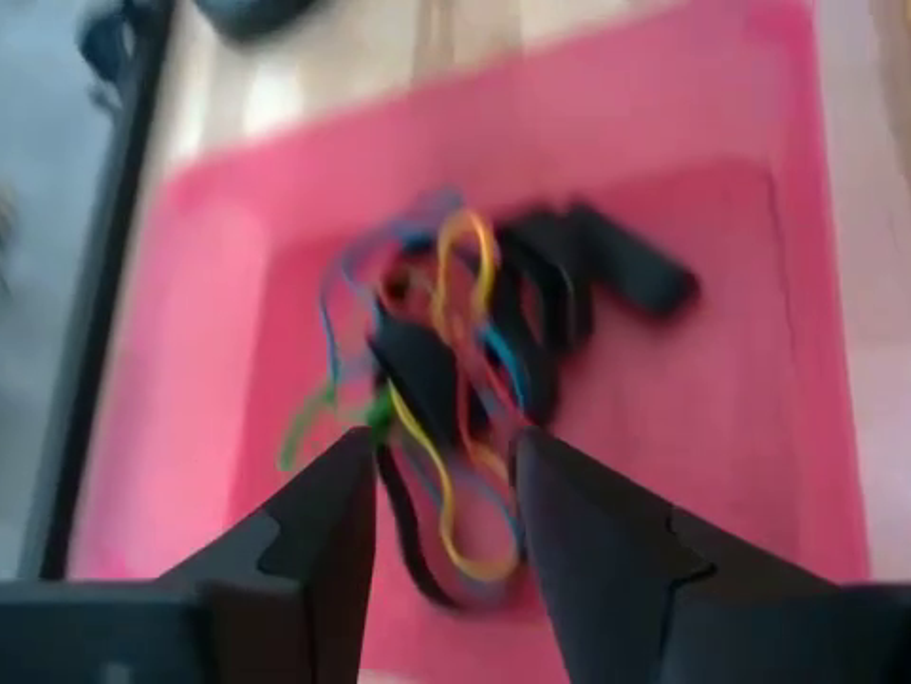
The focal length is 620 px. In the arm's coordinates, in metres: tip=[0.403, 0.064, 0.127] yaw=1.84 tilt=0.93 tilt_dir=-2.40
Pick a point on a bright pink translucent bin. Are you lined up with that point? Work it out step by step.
Bright pink translucent bin: pixel (655, 120)
Going straight down, the gripper lands at: (611, 539)
Error right in the picture ≈ 0.043 m
Error up in the picture ≈ 0.147 m
Picture right, in the arm's axes = (cos(yaw), sin(yaw)) = (cos(1.84), sin(1.84)) = (-0.266, 0.964)
Picture up, in the arm's axes = (-sin(yaw), cos(yaw)) = (-0.964, -0.266)
Move = error right × picture right + error up × picture up = 0.043 × (-0.266, 0.964) + 0.147 × (-0.964, -0.266) = (-0.153, 0.002) m
Target = tip + move = (0.403, 0.064) + (-0.153, 0.002) = (0.250, 0.066) m
Distance to move = √((-0.153)² + 0.002²) = 0.153 m
Lined up (within 0.02 m)? 0.153 ≥ 0.02, so no
